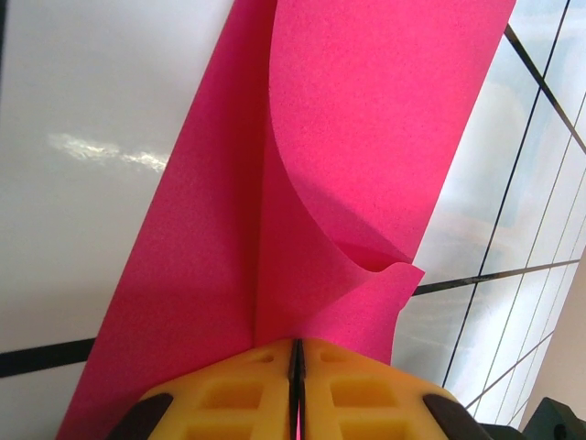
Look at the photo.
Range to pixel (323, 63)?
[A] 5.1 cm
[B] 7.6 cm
[B] 7.6 cm
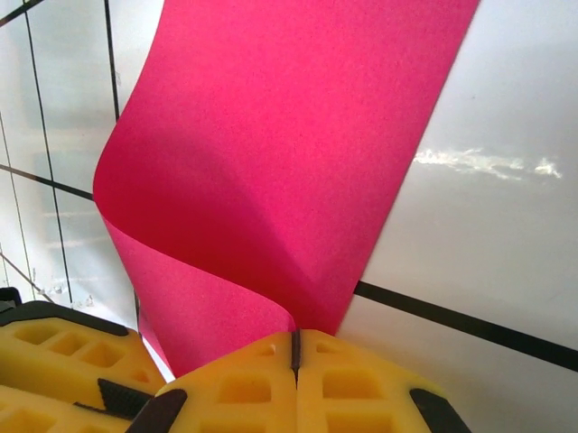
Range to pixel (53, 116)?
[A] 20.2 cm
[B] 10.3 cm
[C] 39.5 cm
[A] 20.2 cm
